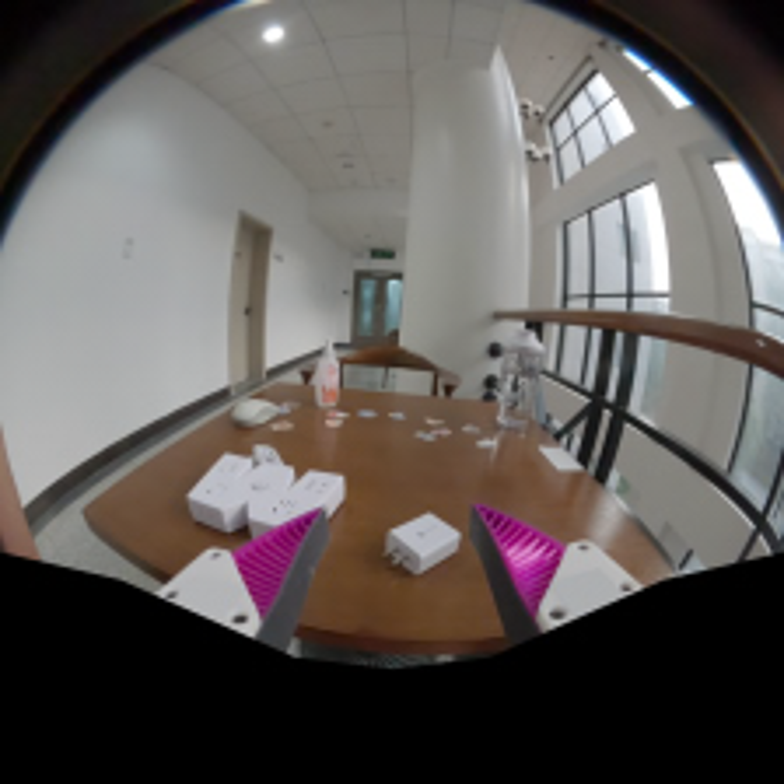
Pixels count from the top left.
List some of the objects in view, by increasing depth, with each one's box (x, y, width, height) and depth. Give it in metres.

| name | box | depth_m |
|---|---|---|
| white power adapter | [385, 514, 77, 60] | 0.232 |
| white power adapter | [186, 455, 66, 77] | 0.237 |
| white power adapter | [248, 469, 98, 70] | 0.285 |
| white power adapter | [252, 444, 32, 22] | 0.352 |
| small white paper piece | [539, 448, 45, 24] | 0.466 |
| white computer mouse | [231, 399, 49, 28] | 0.509 |
| clear plastic bottle | [497, 326, 49, 104] | 0.534 |
| white glue bottle | [315, 340, 25, 70] | 0.629 |
| brown wooden chair | [301, 346, 161, 53] | 1.324 |

